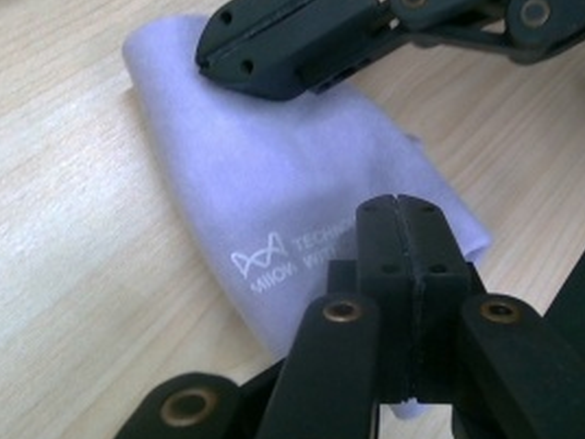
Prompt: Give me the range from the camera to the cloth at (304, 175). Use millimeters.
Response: roughly 102 mm

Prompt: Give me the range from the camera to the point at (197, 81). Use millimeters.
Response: roughly 100 mm

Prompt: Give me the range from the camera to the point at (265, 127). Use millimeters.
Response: roughly 103 mm

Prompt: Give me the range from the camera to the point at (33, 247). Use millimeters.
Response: roughly 117 mm

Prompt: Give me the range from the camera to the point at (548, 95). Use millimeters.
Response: roughly 175 mm

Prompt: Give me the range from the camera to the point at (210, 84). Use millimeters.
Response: roughly 102 mm

